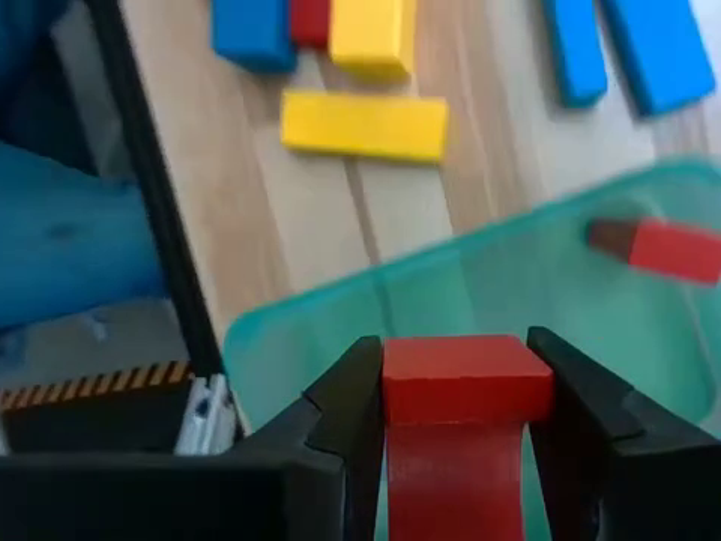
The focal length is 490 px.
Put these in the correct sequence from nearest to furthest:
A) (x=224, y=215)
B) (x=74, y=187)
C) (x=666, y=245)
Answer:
(x=666, y=245)
(x=224, y=215)
(x=74, y=187)

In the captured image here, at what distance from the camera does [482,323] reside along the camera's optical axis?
0.223m

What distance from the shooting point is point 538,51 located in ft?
0.648

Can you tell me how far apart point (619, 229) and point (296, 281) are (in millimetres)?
154

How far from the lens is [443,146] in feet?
0.705

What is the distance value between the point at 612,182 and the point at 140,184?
23.7 cm

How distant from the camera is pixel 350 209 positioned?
236 millimetres

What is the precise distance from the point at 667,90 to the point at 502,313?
11.0 centimetres

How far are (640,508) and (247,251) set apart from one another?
8.93 inches

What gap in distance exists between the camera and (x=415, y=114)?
8.02 inches

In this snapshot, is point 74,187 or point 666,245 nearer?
point 666,245

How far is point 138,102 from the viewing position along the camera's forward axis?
26.5 cm

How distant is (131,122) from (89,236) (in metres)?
0.374

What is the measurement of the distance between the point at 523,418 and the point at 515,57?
172 millimetres

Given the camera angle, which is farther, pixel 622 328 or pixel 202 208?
pixel 202 208

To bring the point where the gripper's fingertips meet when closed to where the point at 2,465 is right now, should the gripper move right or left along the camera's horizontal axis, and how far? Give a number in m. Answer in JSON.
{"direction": "left", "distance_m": 0.045}

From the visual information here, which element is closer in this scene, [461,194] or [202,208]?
[461,194]

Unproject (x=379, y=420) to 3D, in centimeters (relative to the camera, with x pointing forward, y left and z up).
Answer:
(8.2, -0.3, -2.5)

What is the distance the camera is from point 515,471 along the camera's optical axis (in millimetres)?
85

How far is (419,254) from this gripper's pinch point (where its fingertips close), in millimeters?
123

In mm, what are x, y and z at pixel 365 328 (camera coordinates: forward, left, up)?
(242, -3, -29)

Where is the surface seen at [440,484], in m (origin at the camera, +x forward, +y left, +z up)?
(0.085, -0.014, -0.038)

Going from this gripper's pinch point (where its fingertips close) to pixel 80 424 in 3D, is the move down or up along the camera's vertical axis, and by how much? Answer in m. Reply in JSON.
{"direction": "down", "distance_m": 0.398}

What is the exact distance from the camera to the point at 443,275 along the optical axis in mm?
226

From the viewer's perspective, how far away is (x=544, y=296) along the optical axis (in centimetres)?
21.2

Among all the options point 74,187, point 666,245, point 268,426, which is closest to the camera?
point 268,426

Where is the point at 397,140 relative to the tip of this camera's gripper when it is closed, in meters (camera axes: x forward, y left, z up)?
(0.100, 0.002, 0.074)
